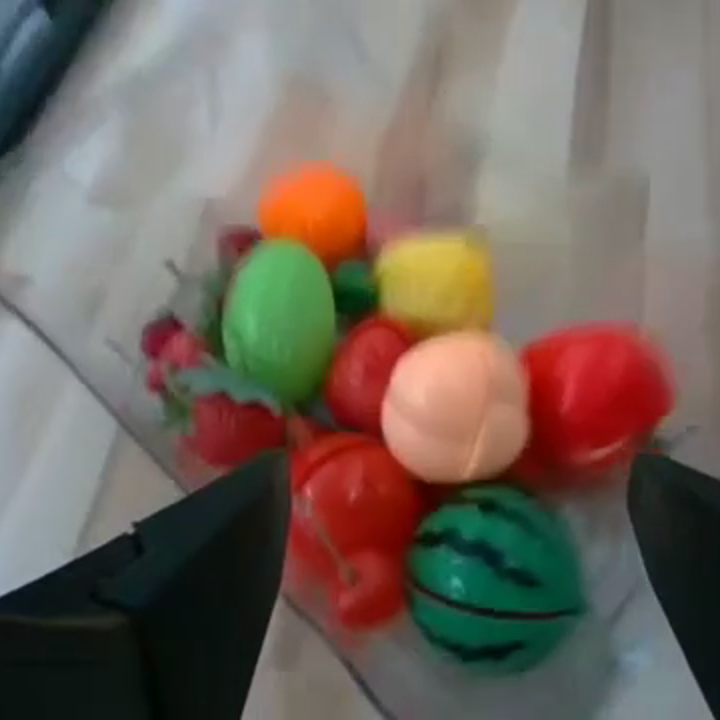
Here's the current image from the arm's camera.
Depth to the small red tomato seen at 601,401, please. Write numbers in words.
Twenty-three centimetres
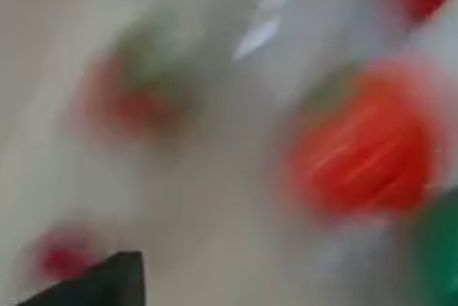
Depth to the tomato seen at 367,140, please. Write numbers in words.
Nineteen centimetres
